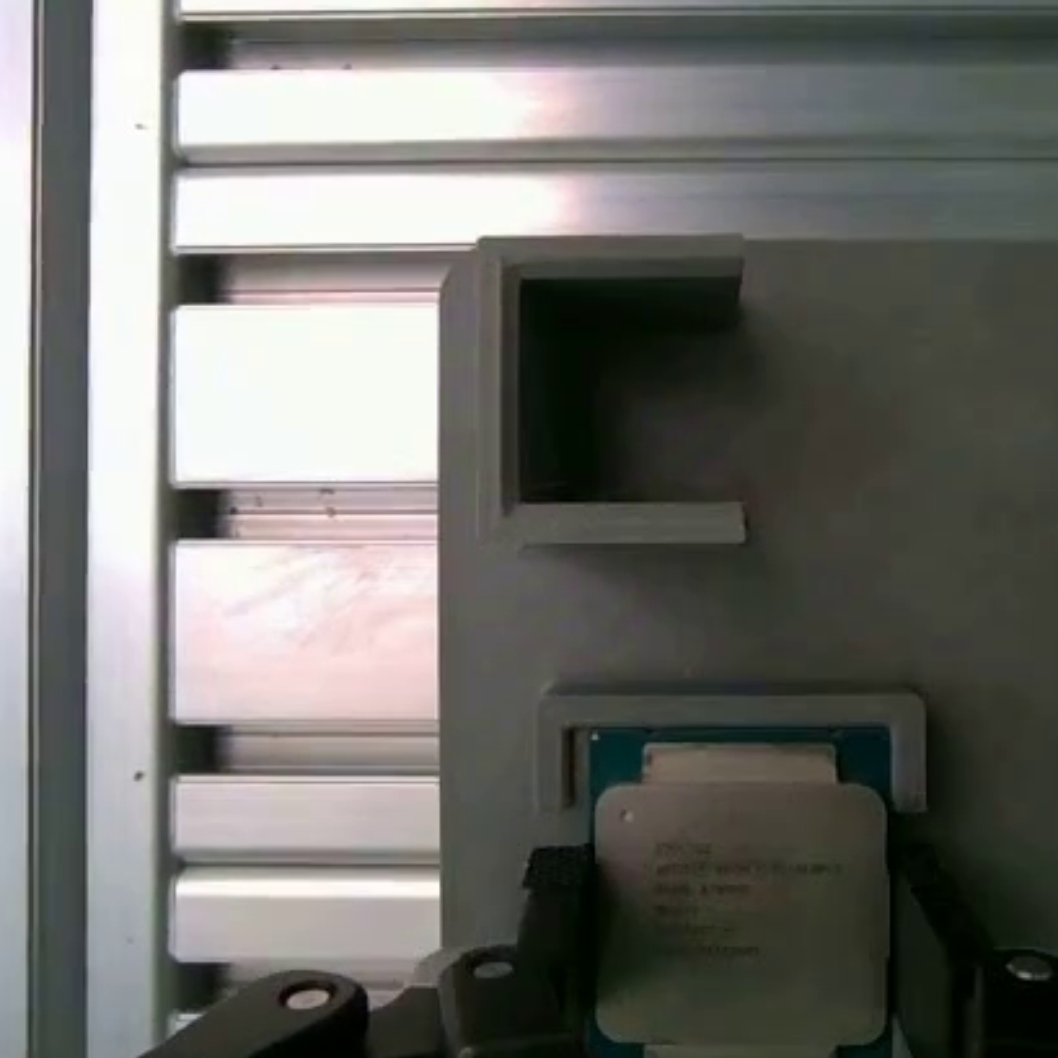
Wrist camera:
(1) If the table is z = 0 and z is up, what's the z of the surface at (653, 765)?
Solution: approximately 2 centimeters
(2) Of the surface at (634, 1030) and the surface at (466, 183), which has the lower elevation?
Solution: the surface at (466, 183)
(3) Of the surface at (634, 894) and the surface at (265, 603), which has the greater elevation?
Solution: the surface at (634, 894)
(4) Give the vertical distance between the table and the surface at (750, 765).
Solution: approximately 2 centimeters
